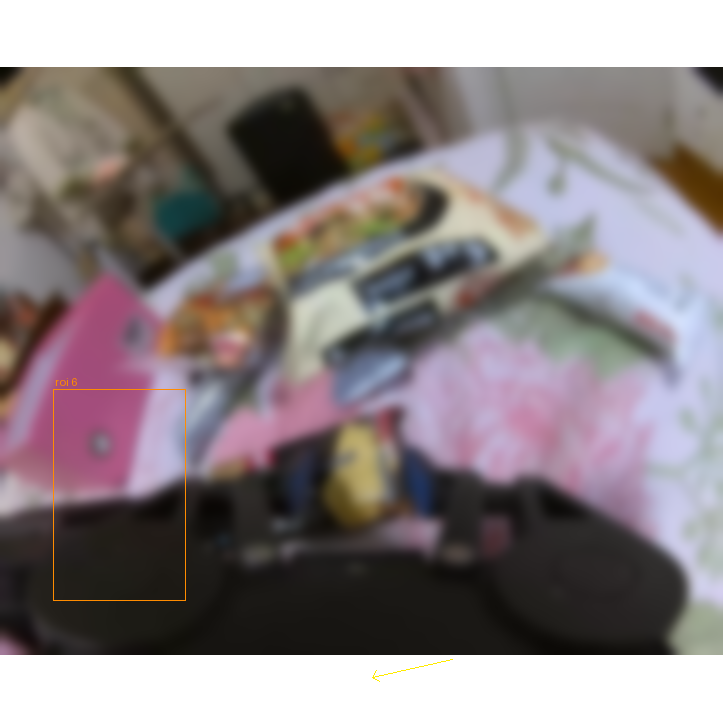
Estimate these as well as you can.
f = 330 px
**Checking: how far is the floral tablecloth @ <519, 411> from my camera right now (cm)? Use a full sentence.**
In this image, the depth of the floral tablecloth @ <519, 411> is roughly 15.0 cm.

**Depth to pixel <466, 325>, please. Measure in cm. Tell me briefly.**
The distance between the lens and pixel <466, 325> is 18.4 cm.

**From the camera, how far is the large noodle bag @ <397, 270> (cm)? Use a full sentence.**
In this image, the depth of the large noodle bag @ <397, 270> is roughly 16.4 cm.

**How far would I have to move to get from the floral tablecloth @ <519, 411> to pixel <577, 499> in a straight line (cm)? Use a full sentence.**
The real-world distance between the floral tablecloth @ <519, 411> and pixel <577, 499> is approximately 8.3 cm.

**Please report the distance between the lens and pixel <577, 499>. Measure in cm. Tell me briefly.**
Pixel <577, 499> is at a depth of 7.1 cm.

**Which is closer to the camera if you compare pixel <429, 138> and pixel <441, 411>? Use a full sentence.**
Comparing pixel <429, 138> and pixel <441, 411>, the smaller distance from the camera belongs to pixel <441, 411>.

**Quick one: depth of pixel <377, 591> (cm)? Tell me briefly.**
The image puts pixel <377, 591> at a depth of 4.9 cm.

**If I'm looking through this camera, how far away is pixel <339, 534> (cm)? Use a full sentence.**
The distance from the camera to pixel <339, 534> comes out to 15.5 cm.

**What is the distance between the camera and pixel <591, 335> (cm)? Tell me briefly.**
Looking through the camera, pixel <591, 335> is about 14.6 cm away.

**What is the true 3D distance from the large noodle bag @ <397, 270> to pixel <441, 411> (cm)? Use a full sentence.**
From the large noodle bag @ <397, 270> to pixel <441, 411> it is 7.4 cm.

